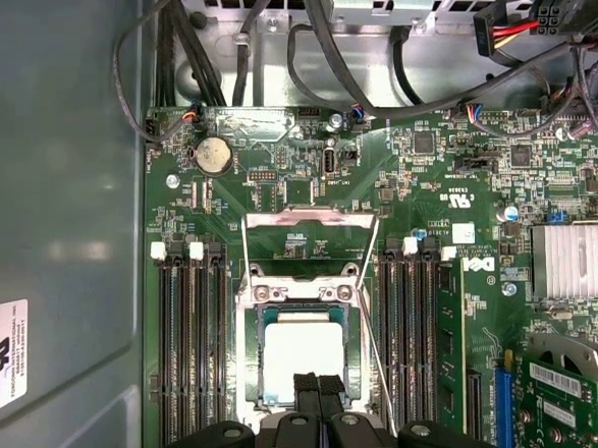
Now find how far the spot at column 406, row 231 is from the spot at column 89, row 274.
[a] 167 mm [b] 27 mm [c] 49 mm [d] 90 mm
[a]
How far into the scene is the spot at column 50, row 366, counting from the camera?
[a] 40 mm [b] 61 mm [c] 138 mm [d] 92 mm
[c]
What is the distance between the spot at column 23, row 284 and the spot at column 252, row 93, measured point to point?
[a] 173 mm [b] 323 mm [c] 93 mm [d] 50 mm
[a]
Range to the spot at column 93, row 121?
[a] 174 mm [b] 89 mm
[a]
How much further from the lens than the spot at column 89, row 274 is the spot at column 557, row 310?
[a] 376 mm [b] 118 mm [c] 66 mm [d] 210 mm
[c]
In this picture, how far from the camera is the spot at column 406, row 231?
[a] 114 mm [b] 55 mm [c] 235 mm
[c]
